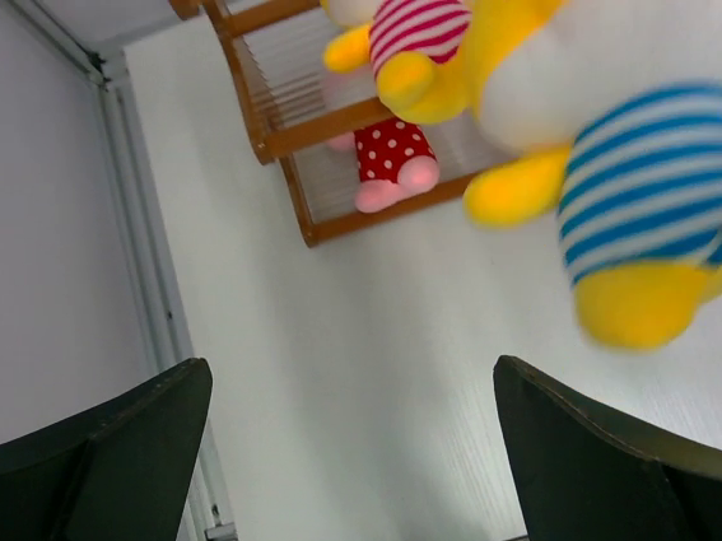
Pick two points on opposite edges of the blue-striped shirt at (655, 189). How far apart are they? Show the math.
Real span ≈ 5.7 cm
Edge pixels: (643, 94), (664, 258)
Apparent span = √((664 - 643)² + (258 - 94)²) = 165 px
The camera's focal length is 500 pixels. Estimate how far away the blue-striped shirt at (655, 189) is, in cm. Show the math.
Depth = focal length × real span / apparent span = 500 × 5.7 / 165 = 17.3 cm
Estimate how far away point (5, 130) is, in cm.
49.1
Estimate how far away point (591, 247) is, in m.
0.18
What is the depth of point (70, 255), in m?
0.53
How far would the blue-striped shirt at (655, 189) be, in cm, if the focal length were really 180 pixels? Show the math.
Depth = focal length × real span / apparent span = 180 × 5.7 / 165 = 6.2 cm
